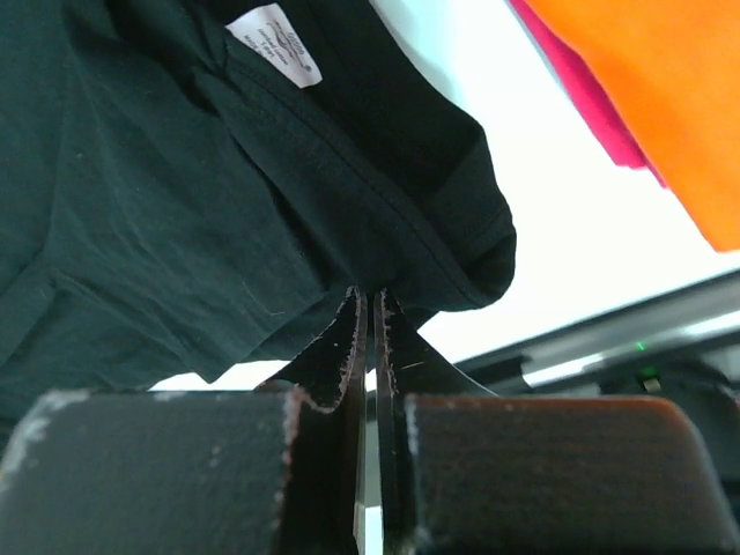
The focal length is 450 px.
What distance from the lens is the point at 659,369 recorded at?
0.26m

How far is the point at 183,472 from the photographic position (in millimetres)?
34

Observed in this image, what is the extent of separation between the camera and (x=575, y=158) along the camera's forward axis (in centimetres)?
19.5

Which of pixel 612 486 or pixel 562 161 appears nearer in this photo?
pixel 612 486

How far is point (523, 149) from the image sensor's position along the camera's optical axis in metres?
0.20

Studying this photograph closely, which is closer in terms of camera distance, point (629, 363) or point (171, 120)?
point (171, 120)

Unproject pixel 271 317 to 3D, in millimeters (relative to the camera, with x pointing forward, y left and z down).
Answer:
(219, 51, 19)

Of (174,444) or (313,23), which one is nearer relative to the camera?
(174,444)

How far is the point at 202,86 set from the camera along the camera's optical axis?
0.17 metres

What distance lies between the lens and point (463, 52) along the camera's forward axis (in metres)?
0.17

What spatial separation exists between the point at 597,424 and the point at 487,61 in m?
0.17

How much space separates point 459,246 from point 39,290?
0.25m

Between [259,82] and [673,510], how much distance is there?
0.17m

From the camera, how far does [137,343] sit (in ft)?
0.96

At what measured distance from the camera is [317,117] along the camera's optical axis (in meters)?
0.16

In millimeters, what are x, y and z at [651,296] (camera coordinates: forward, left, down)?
(232, -142, 10)

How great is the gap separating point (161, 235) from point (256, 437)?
198 millimetres

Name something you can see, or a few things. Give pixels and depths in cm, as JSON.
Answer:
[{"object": "black cloth", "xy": [232, 197], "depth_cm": 19.1}, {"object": "white label", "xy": [274, 44], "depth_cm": 15.6}]
